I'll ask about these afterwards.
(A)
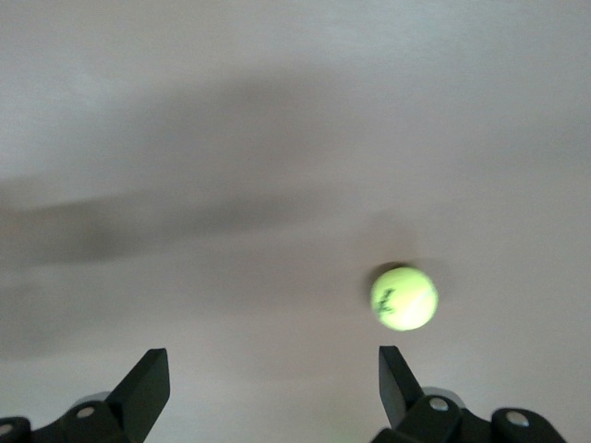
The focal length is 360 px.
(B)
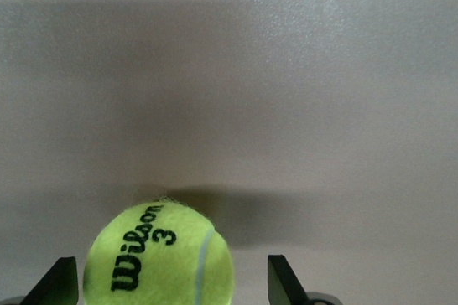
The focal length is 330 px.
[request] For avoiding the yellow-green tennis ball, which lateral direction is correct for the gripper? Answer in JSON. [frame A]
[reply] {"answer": "left"}
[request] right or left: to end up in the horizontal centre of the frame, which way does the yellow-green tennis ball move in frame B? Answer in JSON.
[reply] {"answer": "right"}
